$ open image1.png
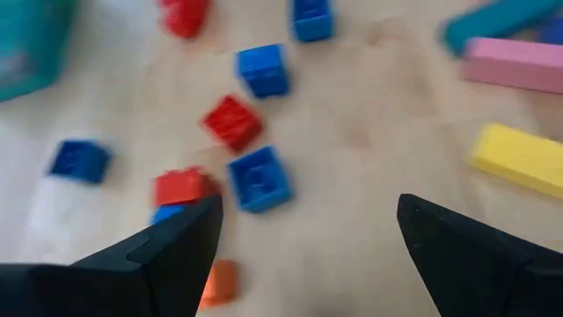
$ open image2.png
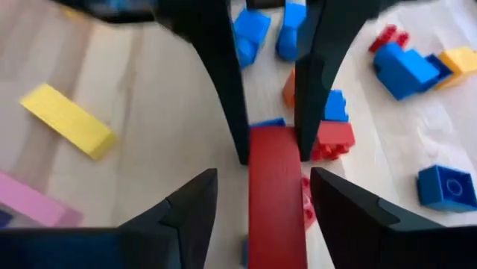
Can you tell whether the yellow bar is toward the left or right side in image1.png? right
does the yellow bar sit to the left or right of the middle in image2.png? left
